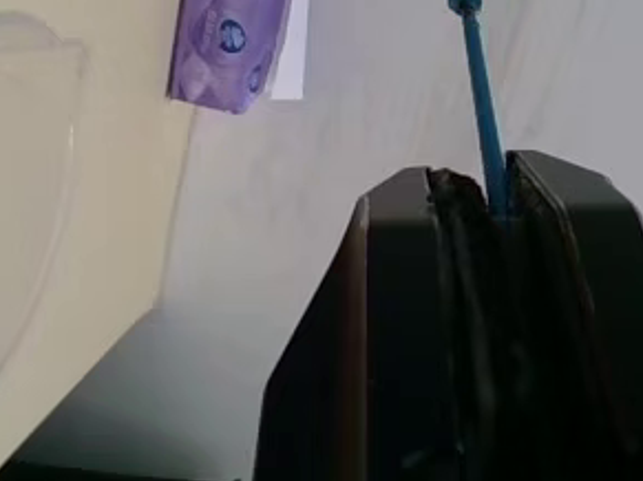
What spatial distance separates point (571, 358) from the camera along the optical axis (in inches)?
2.52

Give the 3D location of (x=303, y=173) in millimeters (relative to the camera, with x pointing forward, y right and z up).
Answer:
(790, -16, 62)

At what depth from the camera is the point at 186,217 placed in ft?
2.692

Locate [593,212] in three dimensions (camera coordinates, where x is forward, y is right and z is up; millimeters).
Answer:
(70, 22, 2)

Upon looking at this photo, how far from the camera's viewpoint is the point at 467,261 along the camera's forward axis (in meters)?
0.075

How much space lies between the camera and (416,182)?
3.30 inches

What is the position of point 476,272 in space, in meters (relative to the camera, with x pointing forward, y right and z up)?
(0.074, 0.013, -0.003)

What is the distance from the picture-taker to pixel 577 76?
709mm

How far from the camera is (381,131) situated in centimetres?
76.3

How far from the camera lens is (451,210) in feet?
0.263

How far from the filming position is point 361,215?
0.078 m

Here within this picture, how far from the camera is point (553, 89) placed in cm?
71.6
